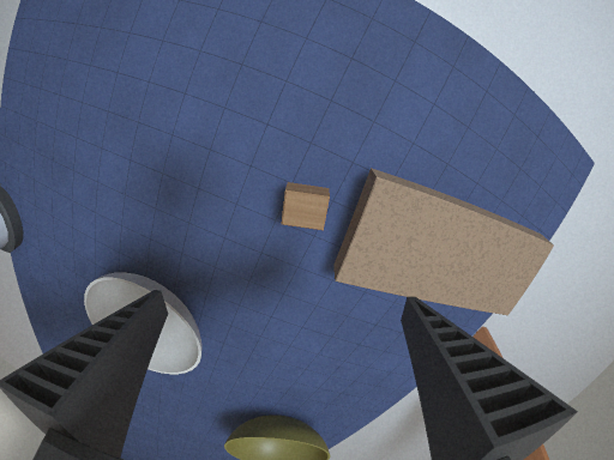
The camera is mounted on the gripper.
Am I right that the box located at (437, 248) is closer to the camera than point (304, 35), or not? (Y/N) N.
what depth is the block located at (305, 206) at Approx. 198 mm.
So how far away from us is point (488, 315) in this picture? Approx. 271 mm.
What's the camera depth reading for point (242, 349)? Approx. 300 mm.
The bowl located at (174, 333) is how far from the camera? Approx. 288 mm.
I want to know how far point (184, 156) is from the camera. Approx. 203 mm.
